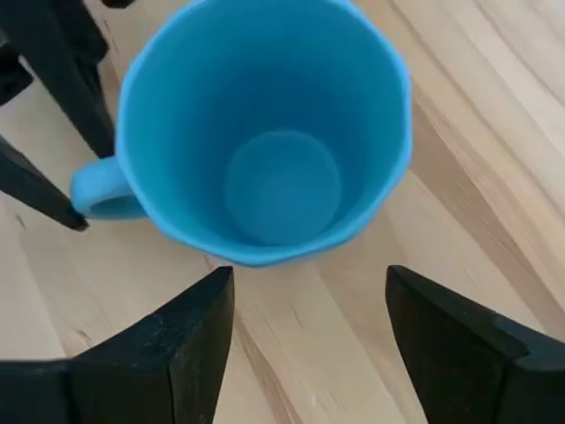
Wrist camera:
1. what is distance of the spot at pixel 68,193 to the camera
Roughly is fine.
217mm
2. Depth-wise, which is further back, the spot at pixel 65,338 or the spot at pixel 47,52?
the spot at pixel 65,338
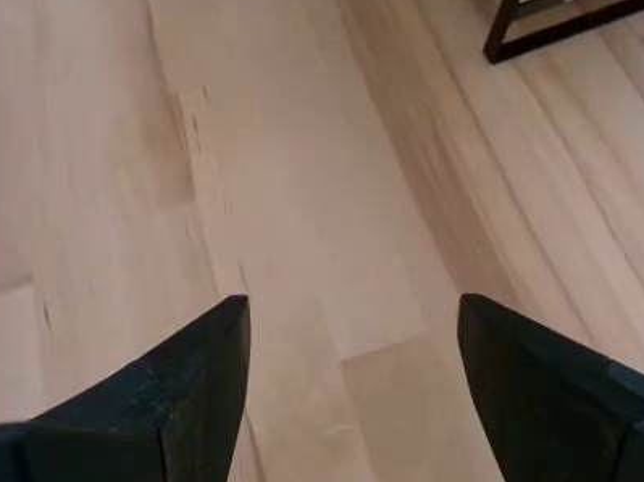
3. what is distance of the spot at pixel 557,340 to the camera
Roughly is fine.
84mm
4. Depth-wise, which is further back, the spot at pixel 386,387 or the spot at pixel 70,187?
the spot at pixel 70,187
